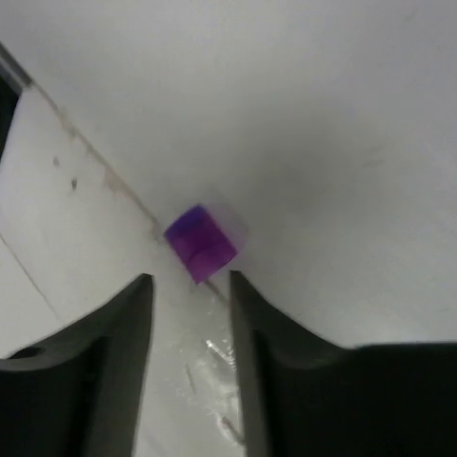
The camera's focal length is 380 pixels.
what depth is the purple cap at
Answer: I'd estimate 7.0 inches.
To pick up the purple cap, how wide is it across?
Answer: The purple cap: about 0.9 inches.
